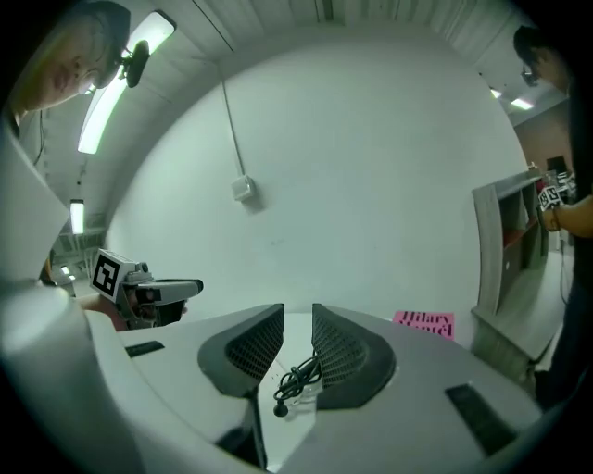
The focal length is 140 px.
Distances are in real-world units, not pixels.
What is the Euclidean distance between the spot at pixel (260,278) and the spot at pixel (174,249)? Use a full sentence.
The spot at pixel (174,249) lies at a distance from the spot at pixel (260,278) of about 0.657 metres.

What is the Euclidean distance between the spot at pixel (301,332) and the spot at pixel (394,276)? Use a full sentence.
The spot at pixel (394,276) lies at a distance from the spot at pixel (301,332) of about 0.423 metres.

What is the Euclidean distance between the spot at pixel (192,190) and the spot at pixel (233,136)? Use a full sentence.
The spot at pixel (233,136) lies at a distance from the spot at pixel (192,190) of about 0.372 metres.

